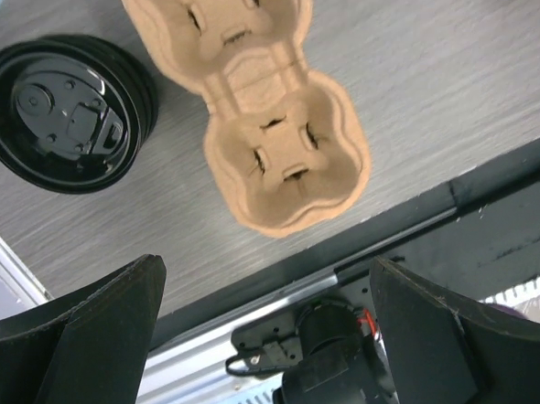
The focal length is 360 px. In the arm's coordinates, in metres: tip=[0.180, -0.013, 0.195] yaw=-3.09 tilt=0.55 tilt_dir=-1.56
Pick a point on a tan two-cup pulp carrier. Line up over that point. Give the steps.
Tan two-cup pulp carrier: at (286, 150)
Going straight down, the gripper lands at: (263, 184)
Offset right in the image ≈ 0.018 m
Offset up in the image ≈ 0.025 m
Image right, in the arm's axes = (cos(yaw), sin(yaw)) = (cos(-3.09), sin(-3.09)) = (-0.999, -0.052)
Image up, in the arm's axes = (-sin(yaw), cos(yaw)) = (0.052, -0.999)
Move = offset right × image right + offset up × image up = 0.018 × (-0.999, -0.052) + 0.025 × (0.052, -0.999) = (-0.017, -0.026) m
Goal = tip + move = (0.180, -0.013) + (-0.017, -0.026) = (0.163, -0.039) m
Distance to move = √((-0.017)² + (-0.026)²) = 0.031 m
Already lined up (within 0.02 m)? 0.031 ≥ 0.02, so no
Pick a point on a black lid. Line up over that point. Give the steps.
Black lid: at (69, 116)
Going straight down, the gripper lands at: (263, 184)
Offset right in the image ≈ -0.121 m
Offset up in the image ≈ 0.054 m
Image right, in the arm's axes = (cos(yaw), sin(yaw)) = (cos(-3.09), sin(-3.09)) = (-0.999, -0.052)
Image up, in the arm's axes = (-sin(yaw), cos(yaw)) = (0.052, -0.999)
Move = offset right × image right + offset up × image up = -0.121 × (-0.999, -0.052) + 0.054 × (0.052, -0.999) = (0.124, -0.048) m
Goal = tip + move = (0.180, -0.013) + (0.124, -0.048) = (0.304, -0.061) m
Distance to move = √(0.124² + (-0.048)²) = 0.133 m
Already lined up (within 0.02 m)? 0.133 ≥ 0.02, so no
